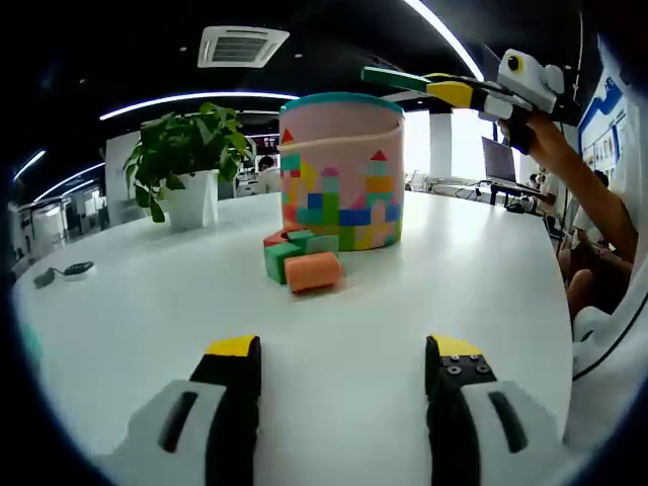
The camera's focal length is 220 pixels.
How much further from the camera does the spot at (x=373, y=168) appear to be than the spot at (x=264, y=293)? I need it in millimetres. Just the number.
59

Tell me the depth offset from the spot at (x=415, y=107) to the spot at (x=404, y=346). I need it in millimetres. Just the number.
-3538

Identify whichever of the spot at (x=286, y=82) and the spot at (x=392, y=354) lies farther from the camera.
spot at (x=286, y=82)

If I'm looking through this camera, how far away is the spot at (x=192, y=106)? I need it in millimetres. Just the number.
3028

